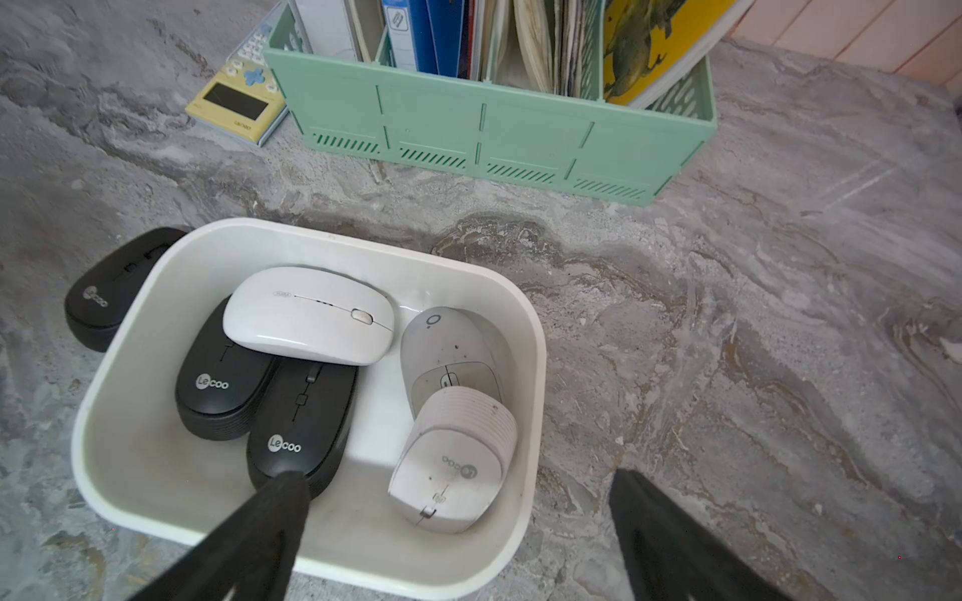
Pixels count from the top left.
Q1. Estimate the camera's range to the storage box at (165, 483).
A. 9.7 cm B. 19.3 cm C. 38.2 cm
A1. B

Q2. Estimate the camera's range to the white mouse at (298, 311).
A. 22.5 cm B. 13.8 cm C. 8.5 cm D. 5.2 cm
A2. A

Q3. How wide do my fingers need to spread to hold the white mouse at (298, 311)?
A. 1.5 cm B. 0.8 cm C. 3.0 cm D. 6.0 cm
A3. D

